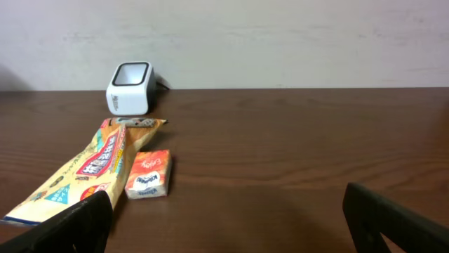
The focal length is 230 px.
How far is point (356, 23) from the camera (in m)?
0.511
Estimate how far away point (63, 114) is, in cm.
52.2
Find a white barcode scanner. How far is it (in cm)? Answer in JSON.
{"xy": [130, 91], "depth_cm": 47.4}
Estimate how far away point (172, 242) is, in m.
0.249
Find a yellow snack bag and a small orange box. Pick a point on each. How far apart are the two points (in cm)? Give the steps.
Yellow snack bag: pixel (95, 171), depth ≈ 30.1 cm
Small orange box: pixel (147, 185), depth ≈ 28.8 cm
Offset in the image plane ≈ 7.5 cm
Depth offset = 30.1 - 28.8 = 1.3 cm
Total distance = sqrt(offset in the image plane^2 + depth offset^2) = sqrt(7.5^2 + 1.3^2) = 7.6 cm
